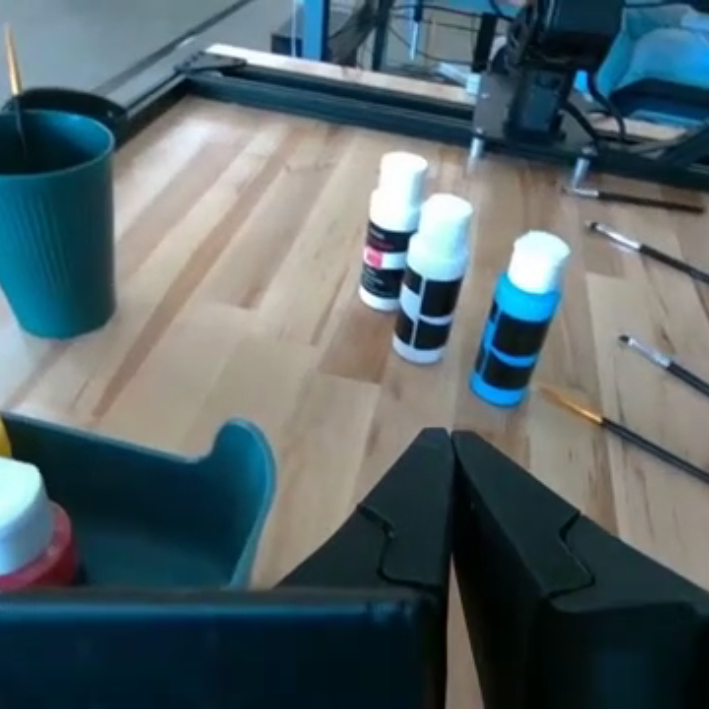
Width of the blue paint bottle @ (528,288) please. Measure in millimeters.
32 mm
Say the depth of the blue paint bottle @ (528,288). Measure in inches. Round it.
13 in
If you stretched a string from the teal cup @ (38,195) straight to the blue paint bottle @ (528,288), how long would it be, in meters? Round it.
0.24 m
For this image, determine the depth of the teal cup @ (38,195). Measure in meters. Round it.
0.30 m
